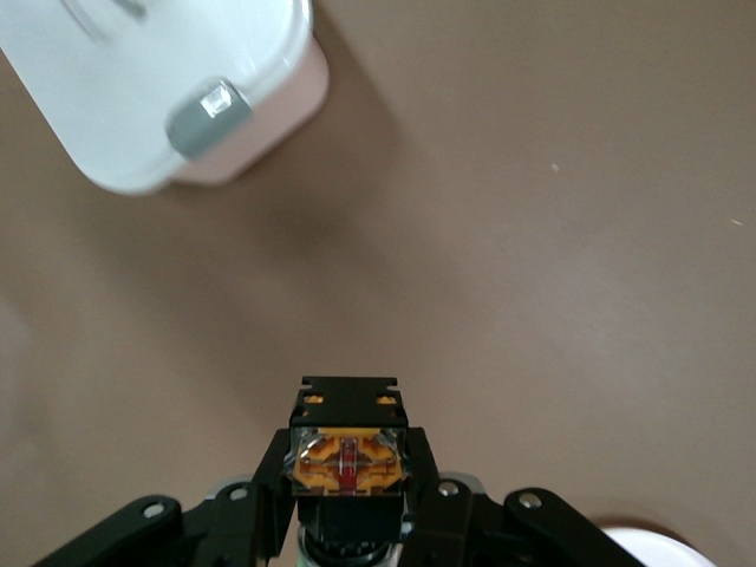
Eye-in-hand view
- Need the grey clip located at (213, 117)'s length.
[A] 35mm
[B] 65mm
- B
- In the real world, how wide is the grey clip located at (213, 117)?
[A] 19mm
[B] 72mm
[C] 37mm
- C
- Depth estimate for the grey clip located at (213, 117), please.
[A] 343mm
[B] 173mm
[C] 87mm
[D] 678mm
- A
